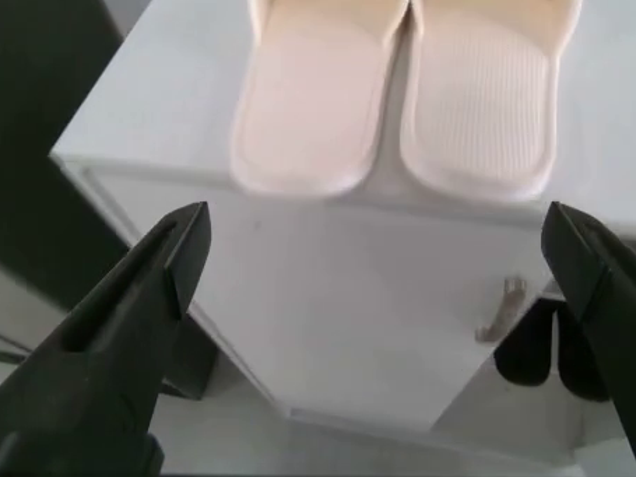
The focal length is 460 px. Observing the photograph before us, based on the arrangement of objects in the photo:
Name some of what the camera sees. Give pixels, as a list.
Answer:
- small handle (506,309)
- cream slippers (316,102)

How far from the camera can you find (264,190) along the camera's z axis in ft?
0.858

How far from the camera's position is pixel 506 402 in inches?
28.10

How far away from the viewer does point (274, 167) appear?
0.867ft

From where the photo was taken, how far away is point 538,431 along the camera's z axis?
0.694 meters
